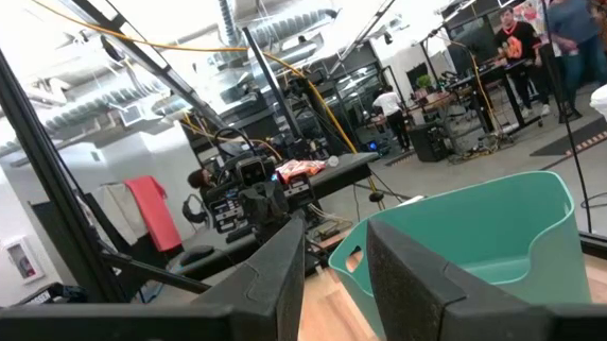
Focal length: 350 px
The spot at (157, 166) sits 4.36 meters from the camera.
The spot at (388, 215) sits 0.55 meters from the camera.
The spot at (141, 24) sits 3.44 meters from the camera.
